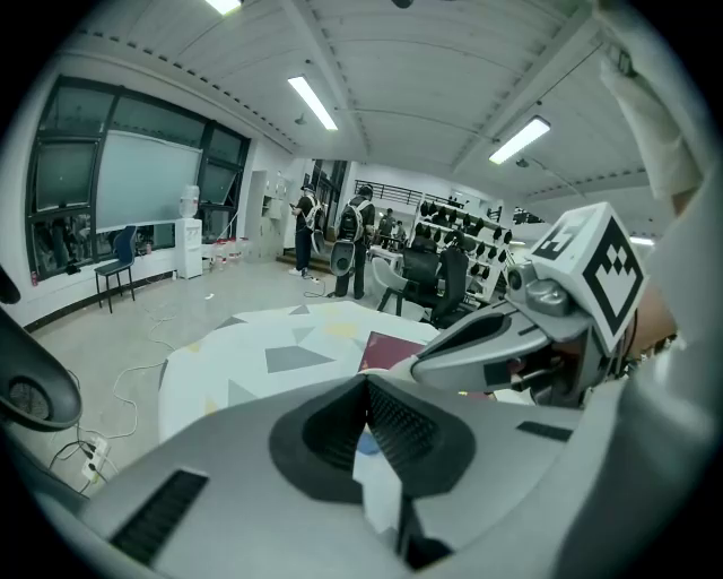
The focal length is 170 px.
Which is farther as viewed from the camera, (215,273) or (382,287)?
(215,273)

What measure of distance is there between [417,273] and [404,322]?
163.1 centimetres

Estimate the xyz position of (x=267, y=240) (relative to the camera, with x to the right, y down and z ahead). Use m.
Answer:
(-1.940, -1.056, 3.212)

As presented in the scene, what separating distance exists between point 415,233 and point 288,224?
2878 millimetres

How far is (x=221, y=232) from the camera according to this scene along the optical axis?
9.391 feet

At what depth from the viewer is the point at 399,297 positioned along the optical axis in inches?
45.64

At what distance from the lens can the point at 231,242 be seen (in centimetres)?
251.3

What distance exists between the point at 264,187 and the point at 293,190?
905 mm

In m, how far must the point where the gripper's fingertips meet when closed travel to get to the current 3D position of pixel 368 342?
0.180

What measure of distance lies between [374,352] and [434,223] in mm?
3315

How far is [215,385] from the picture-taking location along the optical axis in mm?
165

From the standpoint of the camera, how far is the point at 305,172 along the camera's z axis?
410.4 cm

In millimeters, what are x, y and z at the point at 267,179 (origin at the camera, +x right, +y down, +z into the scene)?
(-1728, -2077, 2594)

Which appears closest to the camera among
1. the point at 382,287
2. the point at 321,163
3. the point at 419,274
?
the point at 382,287

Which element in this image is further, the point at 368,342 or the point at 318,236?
the point at 318,236

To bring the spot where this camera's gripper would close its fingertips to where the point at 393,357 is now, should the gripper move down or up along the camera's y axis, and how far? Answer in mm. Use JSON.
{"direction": "down", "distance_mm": 54}

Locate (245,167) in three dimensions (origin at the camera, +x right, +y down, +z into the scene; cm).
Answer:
(-228.4, -245.7, 256.8)

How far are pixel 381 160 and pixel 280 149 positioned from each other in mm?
2292

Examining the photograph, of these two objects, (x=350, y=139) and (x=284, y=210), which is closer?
(x=350, y=139)

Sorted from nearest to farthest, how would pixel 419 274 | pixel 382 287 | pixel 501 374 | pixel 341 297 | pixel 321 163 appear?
1. pixel 501 374
2. pixel 382 287
3. pixel 419 274
4. pixel 341 297
5. pixel 321 163

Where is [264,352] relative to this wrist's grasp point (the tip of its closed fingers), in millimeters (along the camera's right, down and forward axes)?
(-166, 49, 142)

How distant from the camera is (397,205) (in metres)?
4.824

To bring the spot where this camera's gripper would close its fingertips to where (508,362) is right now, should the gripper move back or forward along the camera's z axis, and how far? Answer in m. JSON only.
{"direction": "back", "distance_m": 0.021}

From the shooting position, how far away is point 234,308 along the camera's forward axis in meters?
1.567

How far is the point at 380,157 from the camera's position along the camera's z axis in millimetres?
3111

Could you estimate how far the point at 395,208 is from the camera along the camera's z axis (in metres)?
4.846

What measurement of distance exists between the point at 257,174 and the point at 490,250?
471.6 cm
